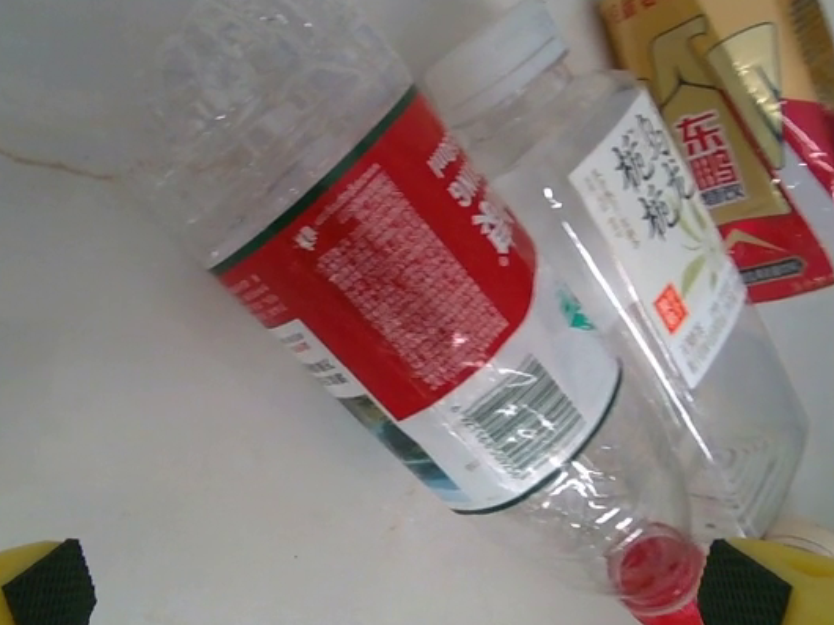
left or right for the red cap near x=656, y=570 right
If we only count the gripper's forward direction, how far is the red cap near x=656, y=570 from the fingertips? 3.0 inches
